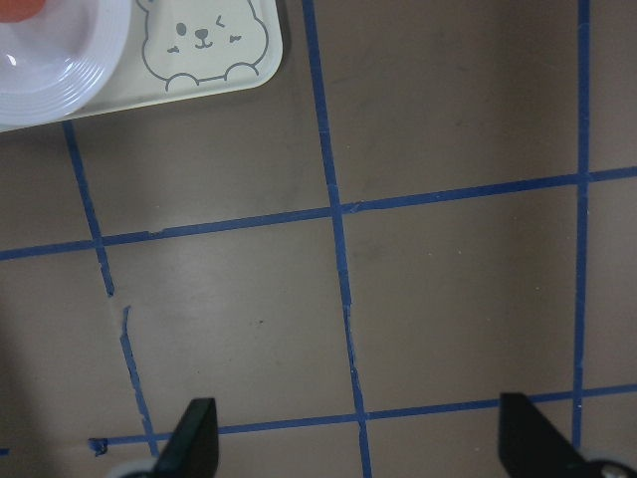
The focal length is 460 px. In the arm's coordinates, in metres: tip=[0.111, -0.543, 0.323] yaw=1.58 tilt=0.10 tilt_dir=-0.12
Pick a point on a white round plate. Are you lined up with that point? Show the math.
White round plate: pixel (61, 54)
Where the gripper would land: (337, 234)
Gap right in the picture ≈ -0.258 m
Gap up in the picture ≈ 0.181 m
Picture right, in the arm's axes = (cos(yaw), sin(yaw)) = (cos(1.58), sin(1.58)) = (-0.009, 1.000)
Picture up, in the arm's axes = (-sin(yaw), cos(yaw)) = (-1.000, -0.009)
Move = gap right * picture right + gap up * picture up = -0.258 * (-0.009, 1.000) + 0.181 * (-1.000, -0.009) = (-0.179, -0.260) m
New position = tip + move = (0.111, -0.543) + (-0.179, -0.260) = (-0.068, -0.803) m
Distance to move = sqrt((-0.179)^2 + (-0.260)^2) = 0.316 m
Lined up (within 0.02 m)? 0.316 >= 0.02, so no
